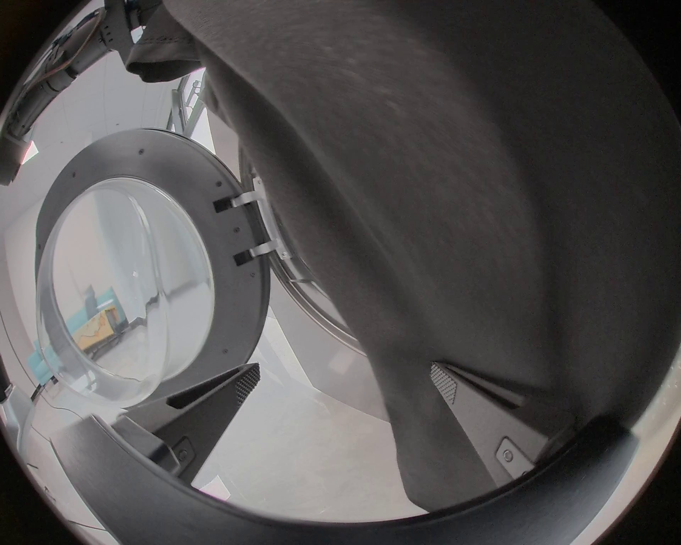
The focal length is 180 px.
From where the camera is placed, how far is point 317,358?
14.21 inches

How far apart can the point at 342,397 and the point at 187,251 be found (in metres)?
0.440

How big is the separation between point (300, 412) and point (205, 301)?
39.4 cm

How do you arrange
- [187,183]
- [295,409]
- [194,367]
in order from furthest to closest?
[295,409] > [194,367] > [187,183]

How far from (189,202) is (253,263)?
0.119 m

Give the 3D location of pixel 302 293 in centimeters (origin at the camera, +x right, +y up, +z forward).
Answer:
(-6.2, -3.5, 29.6)

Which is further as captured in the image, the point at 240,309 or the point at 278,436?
the point at 278,436

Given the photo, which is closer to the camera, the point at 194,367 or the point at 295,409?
the point at 194,367

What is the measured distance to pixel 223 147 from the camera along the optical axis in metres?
0.245

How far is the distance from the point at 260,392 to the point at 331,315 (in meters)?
0.463

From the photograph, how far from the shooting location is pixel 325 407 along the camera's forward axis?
41.7 centimetres

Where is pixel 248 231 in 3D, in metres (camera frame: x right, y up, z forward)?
(-0.125, 0.054, 0.232)

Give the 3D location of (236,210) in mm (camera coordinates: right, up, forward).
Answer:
(-139, 82, 219)

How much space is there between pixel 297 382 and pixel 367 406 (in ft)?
0.862

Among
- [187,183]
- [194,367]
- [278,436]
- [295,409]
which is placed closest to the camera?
[187,183]

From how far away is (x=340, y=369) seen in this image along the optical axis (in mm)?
331

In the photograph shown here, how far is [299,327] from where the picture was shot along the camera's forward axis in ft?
1.124

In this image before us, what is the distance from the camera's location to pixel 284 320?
14.50 inches

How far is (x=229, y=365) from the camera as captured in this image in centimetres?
24.4

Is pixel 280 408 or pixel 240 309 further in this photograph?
pixel 280 408

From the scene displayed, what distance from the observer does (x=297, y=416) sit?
403 millimetres

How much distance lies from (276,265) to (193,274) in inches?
4.92

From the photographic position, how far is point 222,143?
0.242 meters
